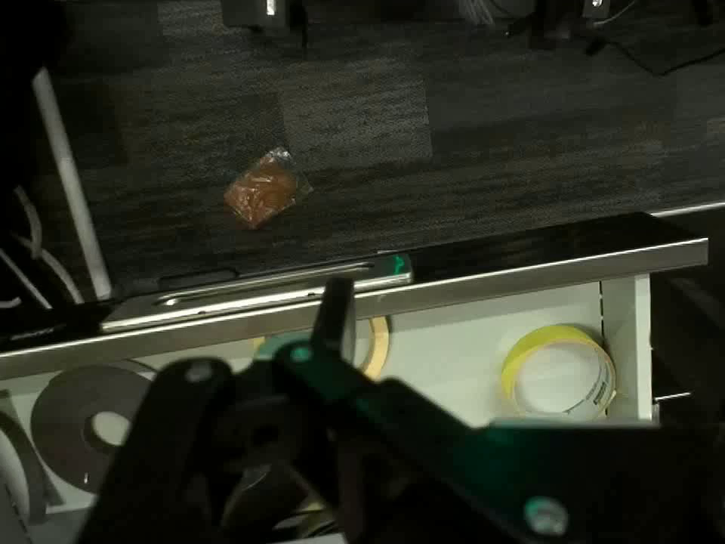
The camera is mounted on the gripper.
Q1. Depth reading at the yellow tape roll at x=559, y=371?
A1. Approx. 45.2 cm.

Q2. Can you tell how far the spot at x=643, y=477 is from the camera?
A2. Approx. 8.1 cm.

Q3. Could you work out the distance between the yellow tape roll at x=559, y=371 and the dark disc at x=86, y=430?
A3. Approx. 38.8 cm.

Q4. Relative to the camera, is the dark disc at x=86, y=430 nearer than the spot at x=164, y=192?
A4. Yes.

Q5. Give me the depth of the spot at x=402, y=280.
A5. Approx. 37.3 cm.

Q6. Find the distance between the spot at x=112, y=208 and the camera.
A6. Approx. 134.3 cm.

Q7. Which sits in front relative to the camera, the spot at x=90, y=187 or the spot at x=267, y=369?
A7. The spot at x=267, y=369.

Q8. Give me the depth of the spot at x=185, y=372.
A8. Approx. 10.7 cm.

